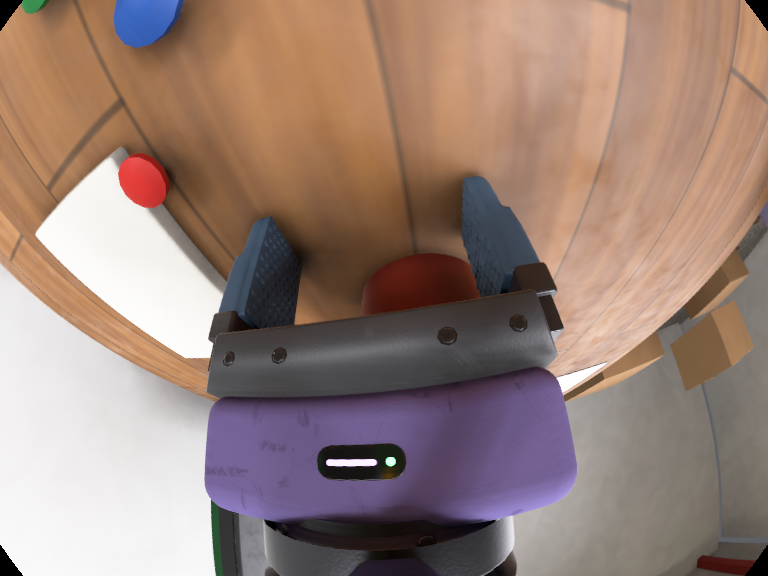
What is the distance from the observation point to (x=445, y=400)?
5.5cm

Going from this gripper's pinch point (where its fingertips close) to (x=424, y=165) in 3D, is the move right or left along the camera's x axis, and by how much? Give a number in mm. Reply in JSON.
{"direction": "right", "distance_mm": 22}

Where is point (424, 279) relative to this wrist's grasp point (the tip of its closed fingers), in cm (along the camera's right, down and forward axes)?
(2.6, 2.5, 0.7)

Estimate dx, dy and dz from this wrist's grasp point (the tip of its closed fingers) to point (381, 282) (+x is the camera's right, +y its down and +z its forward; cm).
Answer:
(0.4, 2.7, 1.9)

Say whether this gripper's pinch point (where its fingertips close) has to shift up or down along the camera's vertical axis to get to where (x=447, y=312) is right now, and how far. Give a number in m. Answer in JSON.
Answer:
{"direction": "down", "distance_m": 0.036}

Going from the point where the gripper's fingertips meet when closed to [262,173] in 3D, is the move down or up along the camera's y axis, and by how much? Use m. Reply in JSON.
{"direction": "up", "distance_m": 0.018}

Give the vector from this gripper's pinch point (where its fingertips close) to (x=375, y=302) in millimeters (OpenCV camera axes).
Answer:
(1, 37, 14)

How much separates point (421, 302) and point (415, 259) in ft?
0.095

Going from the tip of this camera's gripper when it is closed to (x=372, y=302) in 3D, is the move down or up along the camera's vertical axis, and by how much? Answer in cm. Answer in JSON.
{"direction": "down", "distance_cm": 3.7}

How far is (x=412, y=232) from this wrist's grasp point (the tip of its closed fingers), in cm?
2.2

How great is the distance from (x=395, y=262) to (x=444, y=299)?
3.7 centimetres

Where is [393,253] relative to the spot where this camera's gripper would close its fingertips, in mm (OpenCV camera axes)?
(11, 11, 20)

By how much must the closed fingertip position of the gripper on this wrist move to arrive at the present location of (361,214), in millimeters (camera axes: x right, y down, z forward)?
(-5, -4, -3)

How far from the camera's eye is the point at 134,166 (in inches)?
2.63

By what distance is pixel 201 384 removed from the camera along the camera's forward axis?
36.8 centimetres

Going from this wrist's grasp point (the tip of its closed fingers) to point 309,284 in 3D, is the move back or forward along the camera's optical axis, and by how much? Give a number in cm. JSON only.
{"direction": "forward", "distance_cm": 3.8}

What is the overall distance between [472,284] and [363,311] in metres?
0.060

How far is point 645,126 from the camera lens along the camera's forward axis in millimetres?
75

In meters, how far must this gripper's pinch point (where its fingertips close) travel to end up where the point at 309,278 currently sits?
0.056

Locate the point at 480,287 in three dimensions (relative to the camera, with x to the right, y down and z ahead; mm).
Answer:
(40, 0, 111)
